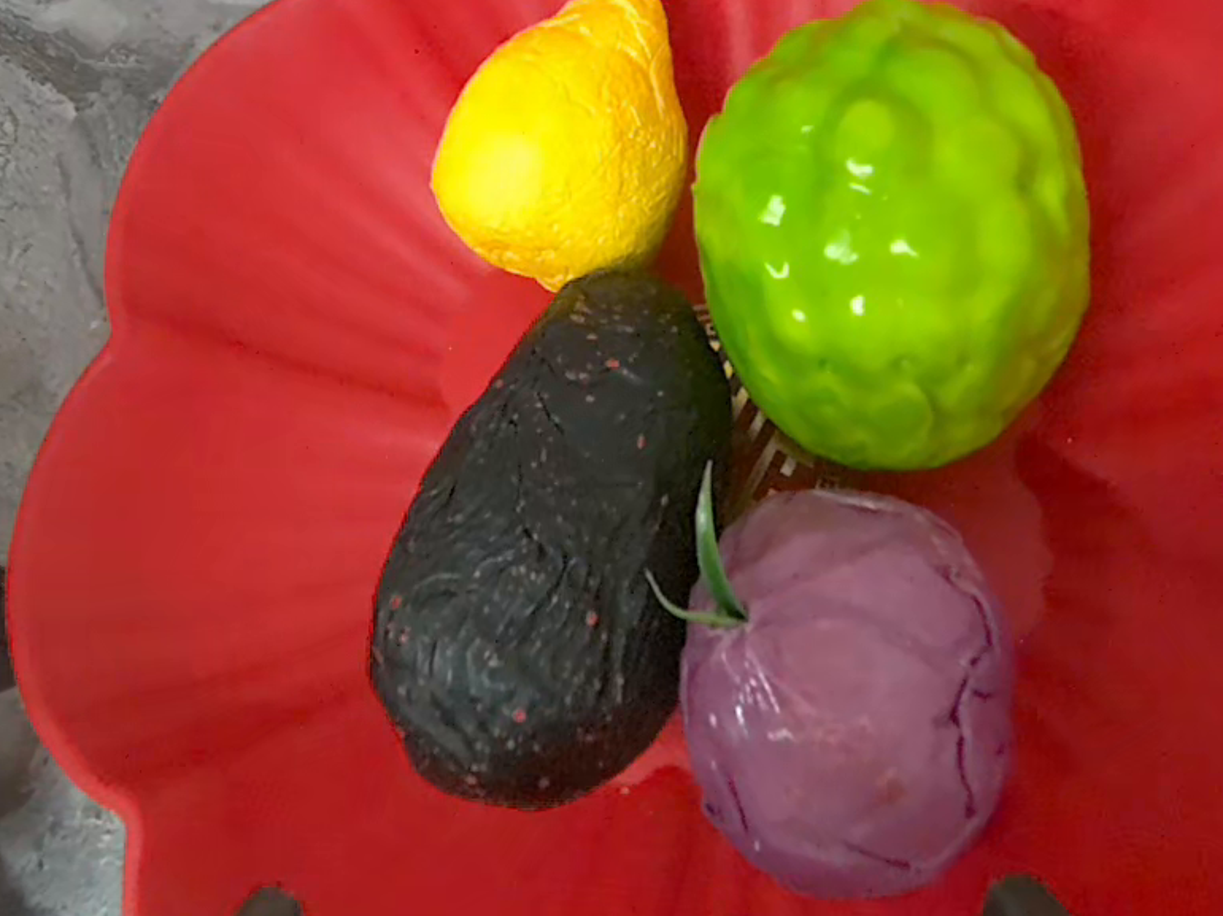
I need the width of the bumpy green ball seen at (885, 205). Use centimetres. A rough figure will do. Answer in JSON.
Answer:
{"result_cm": 6}
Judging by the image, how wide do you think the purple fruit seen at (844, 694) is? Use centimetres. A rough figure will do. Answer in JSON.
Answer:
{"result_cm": 5}
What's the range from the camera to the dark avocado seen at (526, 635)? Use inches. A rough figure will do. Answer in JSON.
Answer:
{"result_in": 6}
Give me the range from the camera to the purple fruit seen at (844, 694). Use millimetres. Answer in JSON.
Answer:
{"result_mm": 149}
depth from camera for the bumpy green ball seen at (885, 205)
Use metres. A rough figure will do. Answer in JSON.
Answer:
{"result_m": 0.15}
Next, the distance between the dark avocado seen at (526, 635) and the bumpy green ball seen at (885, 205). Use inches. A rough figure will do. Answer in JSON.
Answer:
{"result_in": 3}
